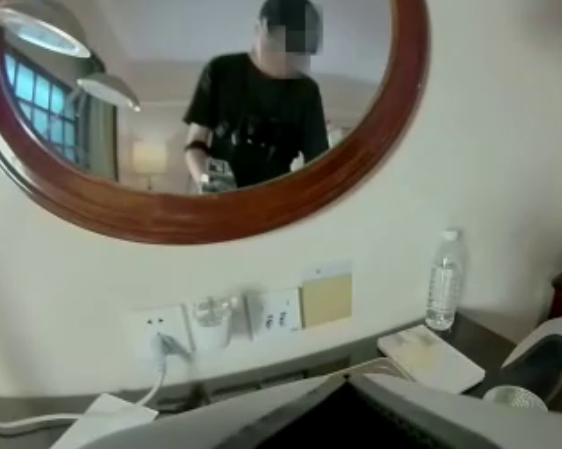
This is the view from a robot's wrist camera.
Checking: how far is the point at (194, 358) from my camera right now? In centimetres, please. Approx. 43.5 centimeters
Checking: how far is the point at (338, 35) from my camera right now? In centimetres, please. Approx. 40.5 centimeters
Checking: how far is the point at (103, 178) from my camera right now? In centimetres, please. Approx. 35.5 centimeters
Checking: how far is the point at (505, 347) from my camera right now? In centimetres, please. Approx. 38.9 centimeters
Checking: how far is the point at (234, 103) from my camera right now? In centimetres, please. Approx. 38.8 centimeters
